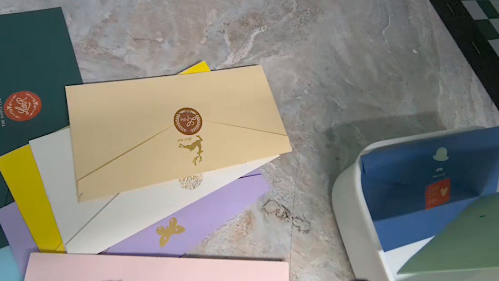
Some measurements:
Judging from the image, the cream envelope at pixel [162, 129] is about 21.9 centimetres long.
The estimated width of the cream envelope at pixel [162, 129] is 10.9 centimetres.
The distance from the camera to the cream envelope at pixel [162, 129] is 31.7 centimetres.
